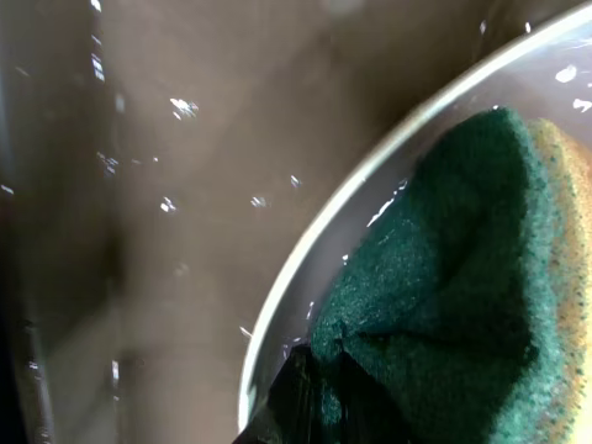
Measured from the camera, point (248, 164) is 8.5 centimeters away.
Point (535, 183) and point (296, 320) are 6.2 centimeters apart.
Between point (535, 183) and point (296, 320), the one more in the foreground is point (535, 183).
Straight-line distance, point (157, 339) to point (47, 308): 2.7 centimeters.
